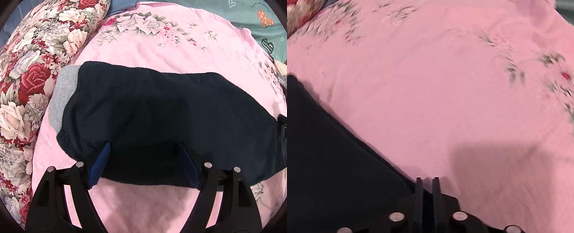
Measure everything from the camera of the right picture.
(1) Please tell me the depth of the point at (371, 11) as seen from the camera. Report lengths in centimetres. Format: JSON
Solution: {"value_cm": 31.4}
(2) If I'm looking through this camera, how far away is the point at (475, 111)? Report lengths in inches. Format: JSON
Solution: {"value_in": 6.7}
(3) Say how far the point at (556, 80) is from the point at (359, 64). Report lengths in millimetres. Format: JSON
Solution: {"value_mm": 281}
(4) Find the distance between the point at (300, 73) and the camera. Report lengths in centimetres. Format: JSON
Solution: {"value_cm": 23.2}
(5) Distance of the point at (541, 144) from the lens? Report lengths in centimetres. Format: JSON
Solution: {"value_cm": 14.6}
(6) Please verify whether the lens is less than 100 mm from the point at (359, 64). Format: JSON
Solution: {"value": false}
